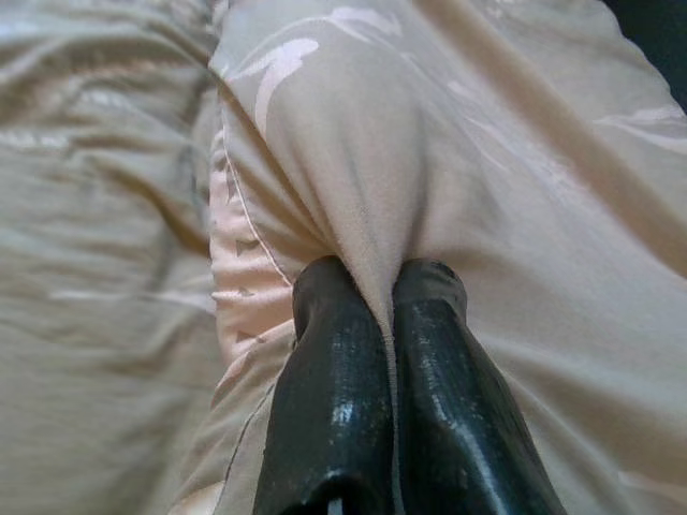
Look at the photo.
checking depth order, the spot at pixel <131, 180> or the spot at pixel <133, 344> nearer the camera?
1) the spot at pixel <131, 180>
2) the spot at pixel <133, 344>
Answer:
2
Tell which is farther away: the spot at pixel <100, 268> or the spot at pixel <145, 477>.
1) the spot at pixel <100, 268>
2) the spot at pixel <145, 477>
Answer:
1
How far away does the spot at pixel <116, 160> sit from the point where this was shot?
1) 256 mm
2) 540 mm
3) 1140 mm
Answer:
1
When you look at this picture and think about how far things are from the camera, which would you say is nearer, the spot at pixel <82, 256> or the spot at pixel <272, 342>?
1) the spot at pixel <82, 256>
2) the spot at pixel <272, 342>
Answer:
2
